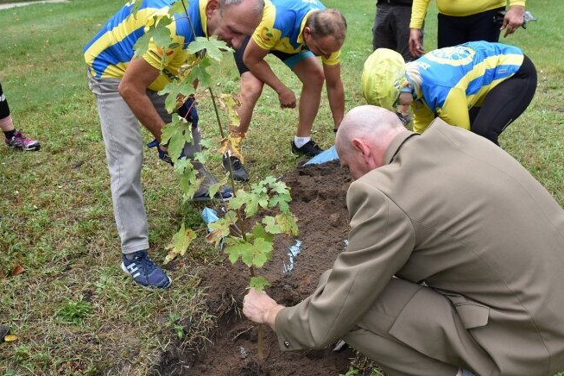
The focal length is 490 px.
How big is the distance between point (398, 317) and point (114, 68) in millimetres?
1824

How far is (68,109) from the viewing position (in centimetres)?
535

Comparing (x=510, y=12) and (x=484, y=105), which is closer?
(x=484, y=105)

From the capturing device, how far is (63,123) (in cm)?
491

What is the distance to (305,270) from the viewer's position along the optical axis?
8.73 ft

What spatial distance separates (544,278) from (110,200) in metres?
2.81

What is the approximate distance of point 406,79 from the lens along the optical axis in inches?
104

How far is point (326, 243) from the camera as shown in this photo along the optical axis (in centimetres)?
286

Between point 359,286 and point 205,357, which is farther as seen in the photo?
point 205,357

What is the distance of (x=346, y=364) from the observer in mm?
2100

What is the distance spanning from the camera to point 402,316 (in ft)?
5.28

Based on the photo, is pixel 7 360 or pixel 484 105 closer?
pixel 7 360

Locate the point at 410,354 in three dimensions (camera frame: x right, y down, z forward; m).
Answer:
(0.43, 0.56, 1.63)

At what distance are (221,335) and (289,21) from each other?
212 cm

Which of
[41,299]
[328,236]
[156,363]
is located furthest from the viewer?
[328,236]

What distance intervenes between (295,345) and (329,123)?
324 centimetres

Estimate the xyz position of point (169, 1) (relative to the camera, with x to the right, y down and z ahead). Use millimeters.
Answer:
(-523, -869, 2321)

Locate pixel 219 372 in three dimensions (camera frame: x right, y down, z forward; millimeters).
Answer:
(-276, 819, 2171)

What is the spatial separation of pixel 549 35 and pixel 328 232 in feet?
24.9

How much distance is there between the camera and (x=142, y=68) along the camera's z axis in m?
2.23

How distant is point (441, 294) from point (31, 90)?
6109 mm

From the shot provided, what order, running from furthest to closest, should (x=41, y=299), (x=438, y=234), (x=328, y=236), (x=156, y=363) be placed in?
(x=328, y=236)
(x=41, y=299)
(x=156, y=363)
(x=438, y=234)

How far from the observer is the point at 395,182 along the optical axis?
1473 millimetres
